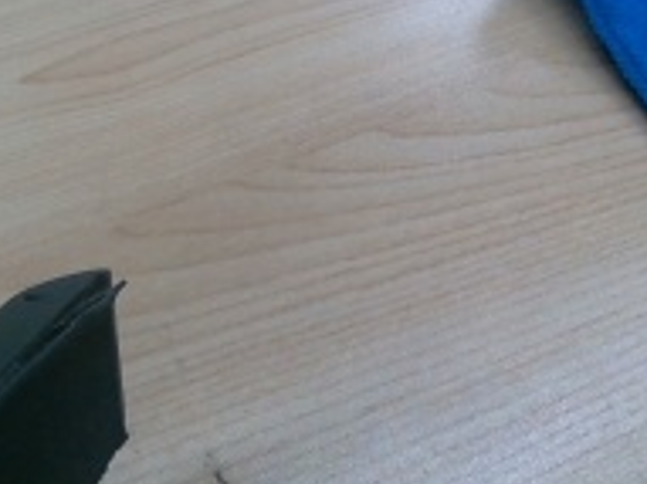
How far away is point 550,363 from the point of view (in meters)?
0.138

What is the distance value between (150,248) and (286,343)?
37 mm

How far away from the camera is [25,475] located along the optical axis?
0.071 m

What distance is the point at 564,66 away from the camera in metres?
0.183

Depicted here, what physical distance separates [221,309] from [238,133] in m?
0.047

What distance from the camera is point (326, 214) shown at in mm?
159

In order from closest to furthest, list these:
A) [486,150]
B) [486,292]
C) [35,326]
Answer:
[35,326]
[486,292]
[486,150]

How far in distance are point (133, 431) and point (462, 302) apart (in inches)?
2.65

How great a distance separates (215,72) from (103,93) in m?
0.028

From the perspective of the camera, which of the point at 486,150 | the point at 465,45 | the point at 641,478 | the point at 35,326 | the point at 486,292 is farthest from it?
the point at 465,45

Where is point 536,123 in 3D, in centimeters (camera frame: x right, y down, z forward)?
(5.0, -2.8, 17.3)

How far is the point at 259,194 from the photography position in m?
0.163

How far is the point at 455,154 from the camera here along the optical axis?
0.168 m

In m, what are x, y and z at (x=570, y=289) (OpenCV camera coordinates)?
(0.050, 0.010, 0.147)

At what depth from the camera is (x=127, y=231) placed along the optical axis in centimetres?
15.8

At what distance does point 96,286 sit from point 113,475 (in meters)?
0.051

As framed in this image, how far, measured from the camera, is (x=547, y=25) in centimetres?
19.2

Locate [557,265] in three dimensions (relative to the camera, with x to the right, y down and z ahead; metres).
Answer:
(0.048, 0.005, 0.151)

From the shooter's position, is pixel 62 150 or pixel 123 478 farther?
pixel 62 150

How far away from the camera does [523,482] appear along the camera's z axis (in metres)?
0.126

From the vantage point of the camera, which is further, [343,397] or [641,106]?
[641,106]

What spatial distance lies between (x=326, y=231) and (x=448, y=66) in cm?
5.9

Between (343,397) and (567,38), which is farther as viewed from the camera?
(567,38)
